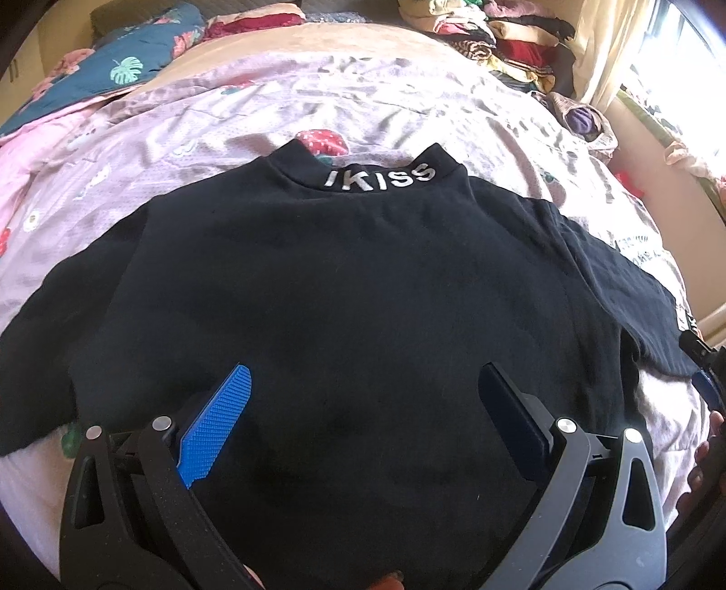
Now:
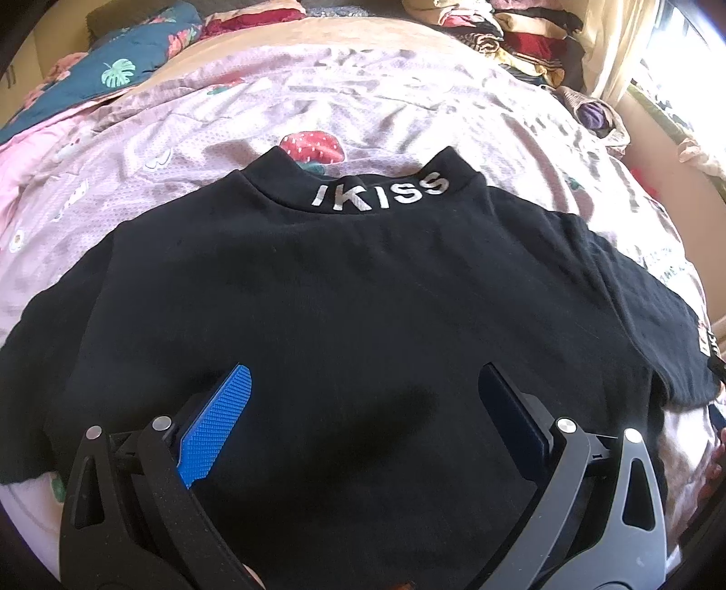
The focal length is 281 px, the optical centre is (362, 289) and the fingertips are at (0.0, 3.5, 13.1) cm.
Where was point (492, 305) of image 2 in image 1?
[472, 263]
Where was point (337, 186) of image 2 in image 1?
[346, 171]
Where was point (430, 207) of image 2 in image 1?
[420, 189]
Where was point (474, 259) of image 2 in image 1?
[456, 228]
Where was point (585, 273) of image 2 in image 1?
[553, 245]
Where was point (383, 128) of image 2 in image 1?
[381, 128]
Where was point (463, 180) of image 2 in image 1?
[448, 170]
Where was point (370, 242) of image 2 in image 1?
[374, 214]
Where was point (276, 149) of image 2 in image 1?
[295, 140]
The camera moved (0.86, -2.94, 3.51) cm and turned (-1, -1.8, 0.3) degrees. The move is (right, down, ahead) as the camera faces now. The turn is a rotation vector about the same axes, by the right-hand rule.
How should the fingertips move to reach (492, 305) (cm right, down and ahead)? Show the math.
In image 1: (472, 263)
Lens distortion: small
With the camera's turn undone = (472, 263) rotated by (1, 1.8, -0.3) degrees = (482, 257)
Parallax in y = 257 - 305 = -48 px
Pixels from centre = 257 - 289 = -32 px
Depth = (focal length × move down - pixels from centre × move ahead) / parallax = (281 × (-2.94) - (-32) × 3.51) / (-48) = (-826.14 - (-112.32)) / (-48) = -713.82 / (-48) = 14.9 cm
Right of the camera ≈ 7.5 cm
Down from the camera ≈ 0.9 cm
From the fingertips = (right, down, depth) - fingertips = (7.5, 0.9, 14.9) - (0.0, 3.5, 13.1) = (7.5, -2.6, 1.8) cm
Between the fingers? no
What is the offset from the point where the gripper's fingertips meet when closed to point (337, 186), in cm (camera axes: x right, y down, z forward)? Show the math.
In image 1: (346, 171)
Lens distortion: too large to triangulate
Depth by eye ≈ 16.5 cm
Right of the camera ≈ -1.5 cm
Down from the camera ≈ -6.4 cm
From the fingertips = (right, down, depth) - fingertips = (-1.5, -6.4, 16.5) - (0.0, 3.5, 13.1) = (-1.5, -9.9, 3.4) cm
Between the fingers? no
